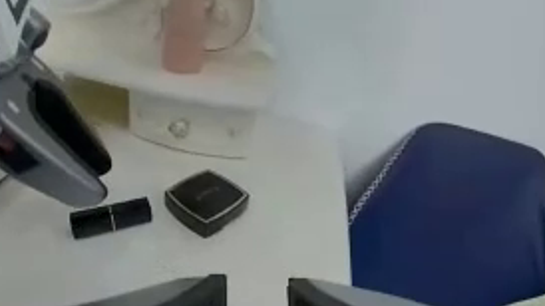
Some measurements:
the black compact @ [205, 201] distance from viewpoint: 28.4 centimeters
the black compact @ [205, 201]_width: 6.6 centimeters
